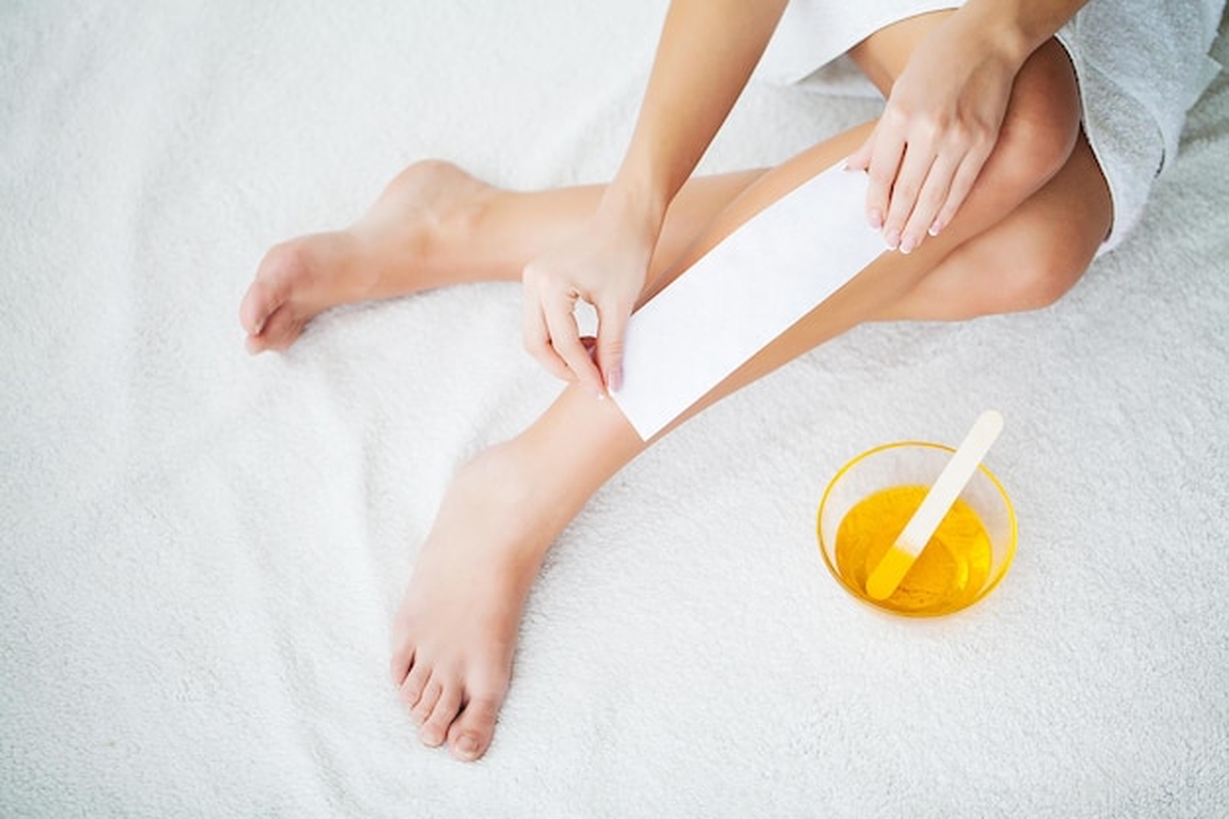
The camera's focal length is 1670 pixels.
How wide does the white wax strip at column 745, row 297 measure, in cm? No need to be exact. 7 centimeters
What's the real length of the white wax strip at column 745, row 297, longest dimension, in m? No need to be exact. 0.21 meters
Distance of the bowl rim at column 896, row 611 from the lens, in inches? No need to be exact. 45 inches
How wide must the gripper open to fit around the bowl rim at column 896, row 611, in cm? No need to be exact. 14 centimeters
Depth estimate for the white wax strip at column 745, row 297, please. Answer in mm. 1063 millimeters
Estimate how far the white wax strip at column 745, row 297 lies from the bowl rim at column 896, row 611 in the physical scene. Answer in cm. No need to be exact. 25 centimeters
